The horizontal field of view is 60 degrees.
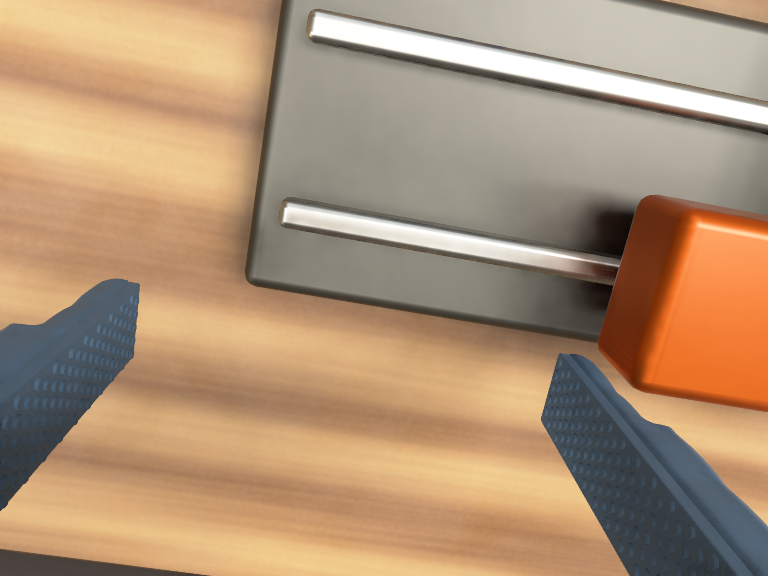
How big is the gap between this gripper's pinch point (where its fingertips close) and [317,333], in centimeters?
5.6

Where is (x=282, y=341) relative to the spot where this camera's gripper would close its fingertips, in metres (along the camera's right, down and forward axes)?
(-0.029, 0.000, 0.054)

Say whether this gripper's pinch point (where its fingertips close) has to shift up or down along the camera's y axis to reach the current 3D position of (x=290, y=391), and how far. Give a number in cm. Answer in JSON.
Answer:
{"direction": "down", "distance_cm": 2.1}

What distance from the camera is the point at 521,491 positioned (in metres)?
0.284

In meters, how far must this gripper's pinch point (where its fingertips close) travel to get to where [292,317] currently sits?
0.058

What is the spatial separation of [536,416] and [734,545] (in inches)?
6.12

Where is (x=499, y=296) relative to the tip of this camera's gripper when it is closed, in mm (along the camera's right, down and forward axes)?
(52, -17, 34)

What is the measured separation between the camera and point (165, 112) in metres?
0.235

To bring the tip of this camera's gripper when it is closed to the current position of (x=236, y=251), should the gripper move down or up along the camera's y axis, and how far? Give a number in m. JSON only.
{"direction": "up", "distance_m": 0.034}

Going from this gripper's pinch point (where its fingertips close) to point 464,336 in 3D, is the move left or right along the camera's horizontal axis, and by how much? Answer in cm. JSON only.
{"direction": "right", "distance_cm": 4.3}

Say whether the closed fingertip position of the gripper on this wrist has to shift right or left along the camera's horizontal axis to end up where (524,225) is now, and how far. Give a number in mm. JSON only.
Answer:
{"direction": "right", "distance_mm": 60}

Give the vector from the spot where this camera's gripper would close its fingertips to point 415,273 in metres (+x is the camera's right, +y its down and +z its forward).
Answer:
(0.022, -0.026, 0.030)

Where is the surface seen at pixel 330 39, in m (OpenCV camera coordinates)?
(-0.017, -0.077, 0.207)

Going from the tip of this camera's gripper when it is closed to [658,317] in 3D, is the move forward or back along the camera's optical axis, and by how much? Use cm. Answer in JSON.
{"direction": "back", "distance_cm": 2.1}

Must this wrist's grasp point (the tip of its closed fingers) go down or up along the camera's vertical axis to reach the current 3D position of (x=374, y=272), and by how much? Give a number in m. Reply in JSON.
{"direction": "up", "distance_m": 0.026}

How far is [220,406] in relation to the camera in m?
0.267

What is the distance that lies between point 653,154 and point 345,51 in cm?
11.0

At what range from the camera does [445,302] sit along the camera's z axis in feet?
0.788

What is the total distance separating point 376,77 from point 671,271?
0.358ft

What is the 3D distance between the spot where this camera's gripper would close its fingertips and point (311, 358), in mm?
59
